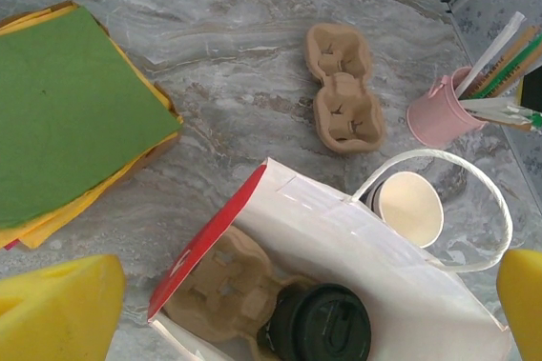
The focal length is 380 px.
Q: As a shutter curtain closes across the frame starting from the left, which is hidden last, the pulp carrier located at (218, 284) or the black-lidded cup located at (320, 325)?
A: The black-lidded cup
Q: Moving the center of a region of interest from the pulp carrier located at (218, 284) over to the black-lidded cup located at (320, 325), is the horizontal move to the right or left?
A: Right
